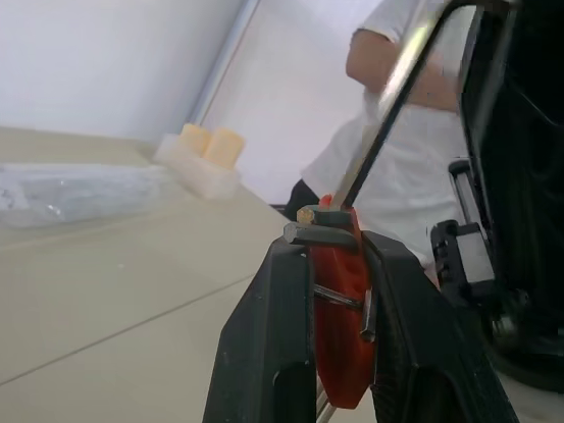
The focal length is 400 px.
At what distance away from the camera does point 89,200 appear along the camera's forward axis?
0.467 m

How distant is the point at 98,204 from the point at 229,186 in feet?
1.012

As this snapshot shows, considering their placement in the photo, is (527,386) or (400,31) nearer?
(527,386)

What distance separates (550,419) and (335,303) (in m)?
0.064

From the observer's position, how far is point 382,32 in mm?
737

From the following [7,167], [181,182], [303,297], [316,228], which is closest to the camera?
[303,297]

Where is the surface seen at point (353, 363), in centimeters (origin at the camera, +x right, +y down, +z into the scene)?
(1.4, 3.0, 7.8)

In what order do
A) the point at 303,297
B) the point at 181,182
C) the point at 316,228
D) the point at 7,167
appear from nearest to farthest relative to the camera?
the point at 303,297 < the point at 316,228 < the point at 7,167 < the point at 181,182

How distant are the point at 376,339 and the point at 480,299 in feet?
0.110

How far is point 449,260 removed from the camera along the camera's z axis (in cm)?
10.0

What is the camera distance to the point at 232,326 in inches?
2.67

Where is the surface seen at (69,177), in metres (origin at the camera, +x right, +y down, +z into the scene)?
(-0.237, -0.038, 0.454)

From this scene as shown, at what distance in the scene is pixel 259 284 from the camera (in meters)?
0.075

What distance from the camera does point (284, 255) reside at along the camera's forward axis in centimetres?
8.1

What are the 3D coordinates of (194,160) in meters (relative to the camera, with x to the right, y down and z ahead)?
(-0.155, -0.090, 0.716)

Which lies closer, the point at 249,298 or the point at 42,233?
the point at 249,298

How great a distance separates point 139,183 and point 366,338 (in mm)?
518

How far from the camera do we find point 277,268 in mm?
77

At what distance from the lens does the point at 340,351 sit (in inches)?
3.22

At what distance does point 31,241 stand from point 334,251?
391 mm

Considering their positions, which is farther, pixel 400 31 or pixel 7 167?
pixel 400 31

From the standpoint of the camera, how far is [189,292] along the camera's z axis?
0.437 metres
